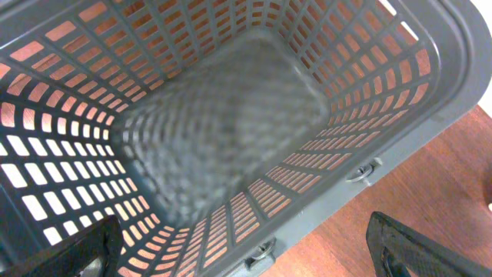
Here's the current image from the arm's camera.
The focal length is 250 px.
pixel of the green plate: green plate not visible
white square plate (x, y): no white square plate in view
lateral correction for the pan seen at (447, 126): no pan in view
